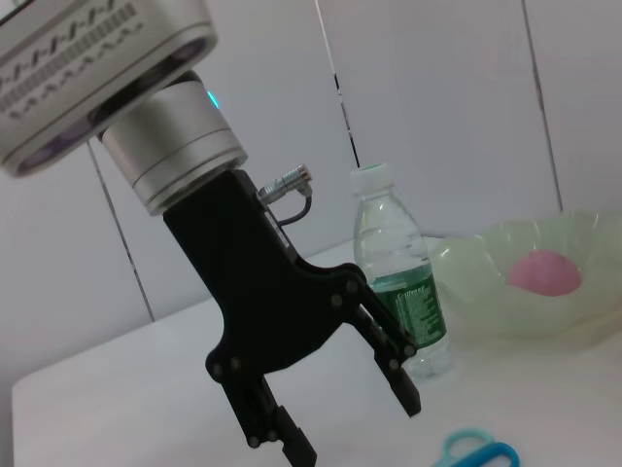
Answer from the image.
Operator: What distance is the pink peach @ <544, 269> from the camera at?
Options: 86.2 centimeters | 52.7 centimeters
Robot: 52.7 centimeters
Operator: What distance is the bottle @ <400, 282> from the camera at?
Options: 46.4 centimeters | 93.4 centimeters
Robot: 46.4 centimeters
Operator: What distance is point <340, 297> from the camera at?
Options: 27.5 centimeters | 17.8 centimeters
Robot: 27.5 centimeters
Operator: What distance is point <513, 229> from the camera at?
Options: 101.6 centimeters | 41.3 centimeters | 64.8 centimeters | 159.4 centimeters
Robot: 64.8 centimeters
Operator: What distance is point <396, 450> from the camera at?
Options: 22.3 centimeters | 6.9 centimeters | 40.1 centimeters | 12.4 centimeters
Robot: 40.1 centimeters
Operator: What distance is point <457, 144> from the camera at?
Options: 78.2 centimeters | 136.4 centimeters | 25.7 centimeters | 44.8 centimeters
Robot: 78.2 centimeters
